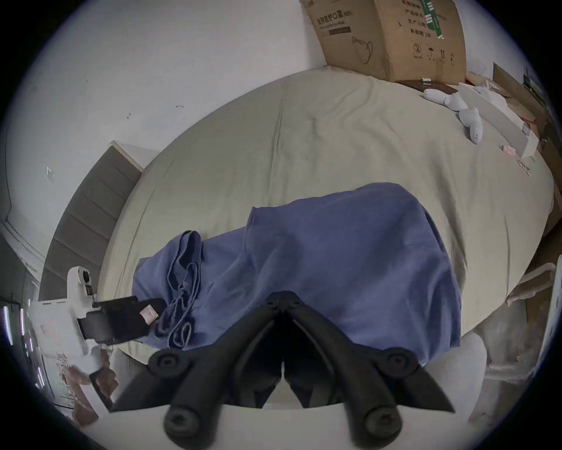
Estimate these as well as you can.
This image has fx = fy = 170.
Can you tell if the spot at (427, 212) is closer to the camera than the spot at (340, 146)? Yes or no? yes
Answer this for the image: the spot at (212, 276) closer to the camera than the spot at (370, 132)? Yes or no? yes
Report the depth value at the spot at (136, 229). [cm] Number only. 40.5
